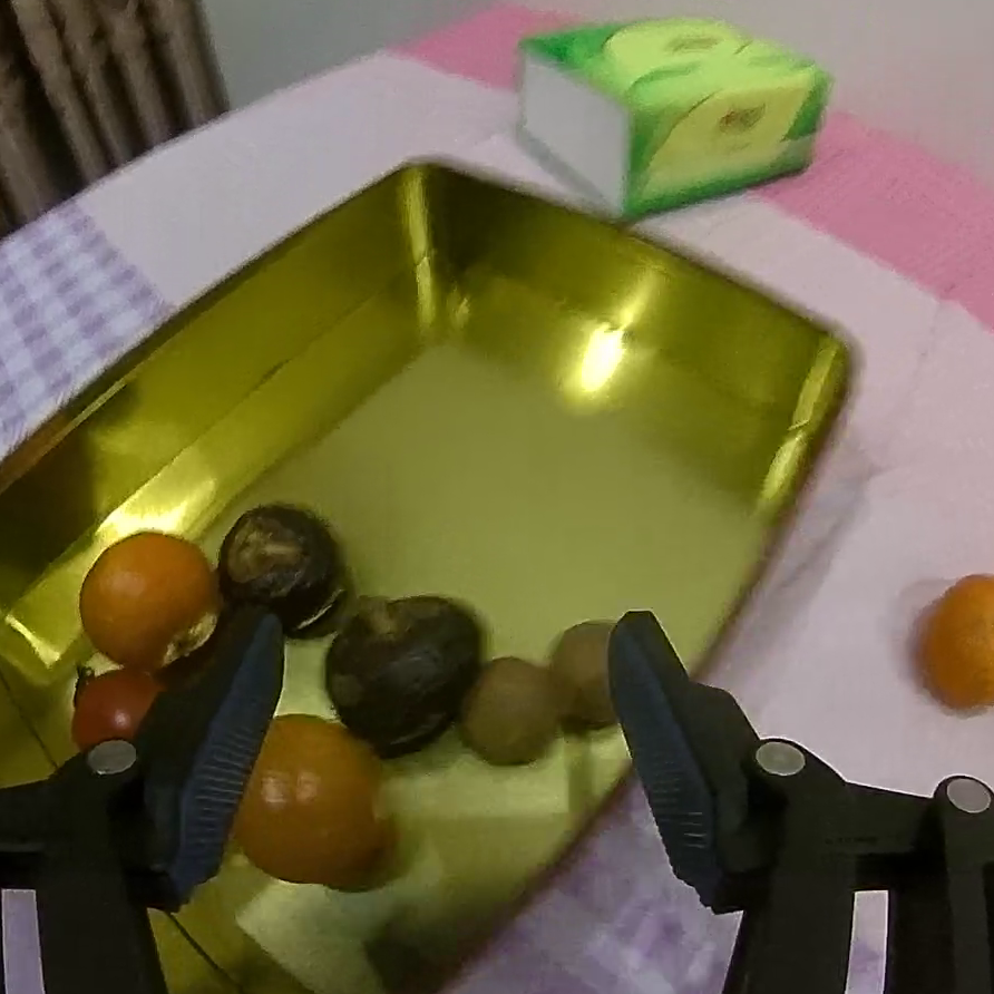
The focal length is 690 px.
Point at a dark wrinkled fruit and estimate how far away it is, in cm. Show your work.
Position in the image: (405, 662)
Edges: (334, 635), (463, 701)
Span in pixels = √((463 − 334)² + (701 − 635)²) = 145 px
Actual span ≈ 3.3 cm
Depth = focal length × actual span / span in pixels = 690 × 3.3 / 145 = 15.7 cm
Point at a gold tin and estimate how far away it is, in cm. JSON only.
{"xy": [535, 416], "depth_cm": 22.5}
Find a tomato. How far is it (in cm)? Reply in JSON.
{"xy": [114, 702], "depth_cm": 14.7}
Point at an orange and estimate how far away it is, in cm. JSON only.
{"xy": [981, 632], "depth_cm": 13.7}
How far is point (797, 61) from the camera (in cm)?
27.3
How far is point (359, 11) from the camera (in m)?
0.657
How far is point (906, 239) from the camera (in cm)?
27.8
